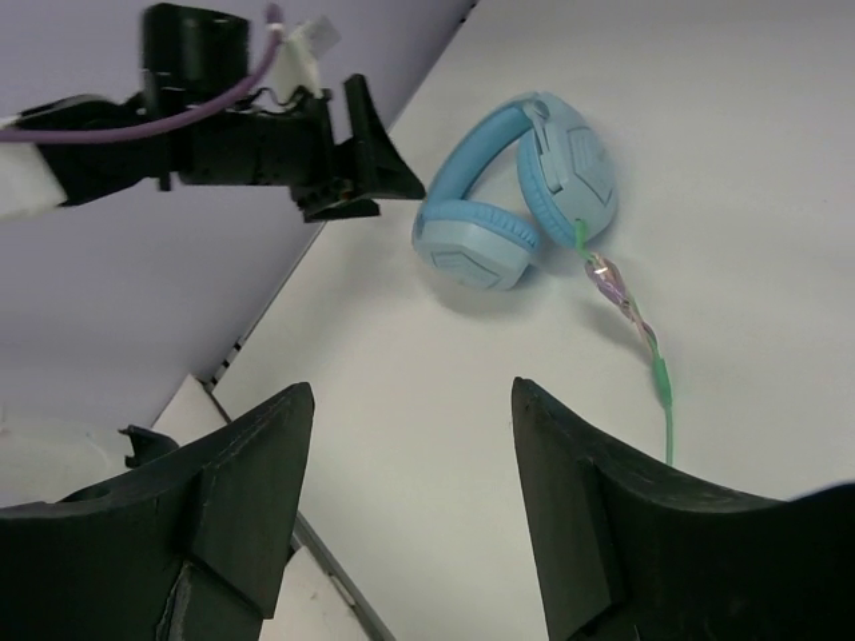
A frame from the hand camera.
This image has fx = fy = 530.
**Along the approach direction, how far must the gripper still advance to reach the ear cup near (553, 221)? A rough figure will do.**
Close to 23 cm.

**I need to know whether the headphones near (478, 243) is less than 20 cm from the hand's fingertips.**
no

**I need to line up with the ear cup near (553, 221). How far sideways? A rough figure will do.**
Should be 10 cm to the right.

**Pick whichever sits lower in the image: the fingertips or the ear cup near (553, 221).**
The fingertips are lower in the image.

